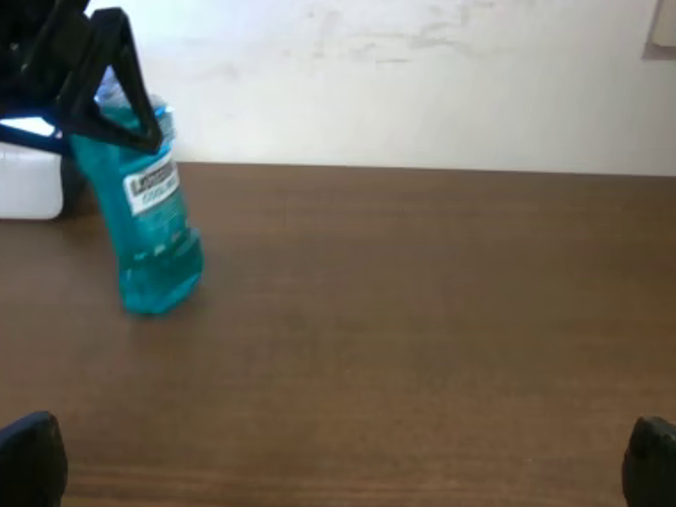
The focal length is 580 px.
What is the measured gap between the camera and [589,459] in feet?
1.001

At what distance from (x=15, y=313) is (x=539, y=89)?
0.514m

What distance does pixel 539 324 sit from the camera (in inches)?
15.87

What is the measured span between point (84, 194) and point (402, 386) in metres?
0.371

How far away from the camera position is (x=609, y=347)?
385 mm

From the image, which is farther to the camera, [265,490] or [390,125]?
[390,125]

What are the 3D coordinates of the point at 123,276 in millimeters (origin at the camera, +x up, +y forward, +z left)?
(-15, 382, 141)

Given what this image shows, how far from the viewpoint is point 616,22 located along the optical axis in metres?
0.550

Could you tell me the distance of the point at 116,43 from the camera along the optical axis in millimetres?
280

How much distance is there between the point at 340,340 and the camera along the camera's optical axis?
1.247 ft

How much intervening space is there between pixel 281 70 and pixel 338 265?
23.4 cm

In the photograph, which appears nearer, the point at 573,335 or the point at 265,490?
the point at 265,490

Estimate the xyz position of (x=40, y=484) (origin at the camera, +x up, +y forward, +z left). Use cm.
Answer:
(-3.5, 8.9, 4.6)

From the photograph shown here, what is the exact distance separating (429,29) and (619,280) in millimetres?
291

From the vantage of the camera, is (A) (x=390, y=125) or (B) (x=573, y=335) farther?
(A) (x=390, y=125)

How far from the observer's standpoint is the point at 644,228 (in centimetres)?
53.1

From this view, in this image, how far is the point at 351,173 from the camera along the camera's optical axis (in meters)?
0.614

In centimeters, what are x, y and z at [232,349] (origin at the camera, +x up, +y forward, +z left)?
(-6.1, 36.9, 6.7)

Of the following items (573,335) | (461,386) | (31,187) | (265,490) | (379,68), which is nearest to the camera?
(265,490)

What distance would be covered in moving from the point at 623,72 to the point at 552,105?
0.076m

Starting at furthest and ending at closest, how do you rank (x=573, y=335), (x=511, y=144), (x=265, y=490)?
(x=511, y=144) > (x=573, y=335) > (x=265, y=490)

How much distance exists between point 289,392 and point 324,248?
166mm

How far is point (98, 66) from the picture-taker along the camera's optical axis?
0.880 ft
